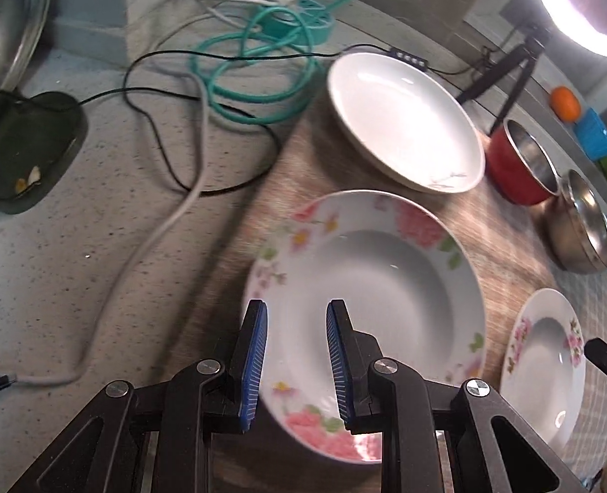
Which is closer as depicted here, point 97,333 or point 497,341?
point 97,333

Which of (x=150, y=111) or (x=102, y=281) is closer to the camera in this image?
(x=102, y=281)

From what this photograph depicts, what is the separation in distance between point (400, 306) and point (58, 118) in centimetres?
34.9

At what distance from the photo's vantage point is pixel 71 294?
0.18m

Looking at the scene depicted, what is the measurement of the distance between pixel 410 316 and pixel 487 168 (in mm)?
225

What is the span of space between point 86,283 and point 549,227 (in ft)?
1.60

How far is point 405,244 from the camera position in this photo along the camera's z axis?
21.8 centimetres

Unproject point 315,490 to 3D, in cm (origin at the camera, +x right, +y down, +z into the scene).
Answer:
(0.9, 16.7, 15.9)

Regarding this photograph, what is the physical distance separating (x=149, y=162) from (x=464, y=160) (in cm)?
30.7

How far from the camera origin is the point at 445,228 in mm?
216

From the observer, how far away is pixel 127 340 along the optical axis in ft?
0.60

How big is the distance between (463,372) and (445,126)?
0.844 ft

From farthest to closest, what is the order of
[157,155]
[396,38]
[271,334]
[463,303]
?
[396,38], [157,155], [463,303], [271,334]

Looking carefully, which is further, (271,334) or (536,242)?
(536,242)

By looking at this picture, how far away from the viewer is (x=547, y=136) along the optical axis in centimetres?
42.3

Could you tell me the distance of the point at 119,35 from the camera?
0.22 m

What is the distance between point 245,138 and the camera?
0.27 meters

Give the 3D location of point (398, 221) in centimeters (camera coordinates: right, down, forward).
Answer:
(6.8, -1.7, 21.3)

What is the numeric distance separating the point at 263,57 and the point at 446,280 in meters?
0.28

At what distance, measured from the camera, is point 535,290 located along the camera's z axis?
0.904ft

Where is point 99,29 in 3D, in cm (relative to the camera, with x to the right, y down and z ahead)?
(-22.6, -23.7, 21.5)

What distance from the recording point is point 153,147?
0.772 feet

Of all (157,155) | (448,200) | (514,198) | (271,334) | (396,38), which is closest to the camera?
(271,334)
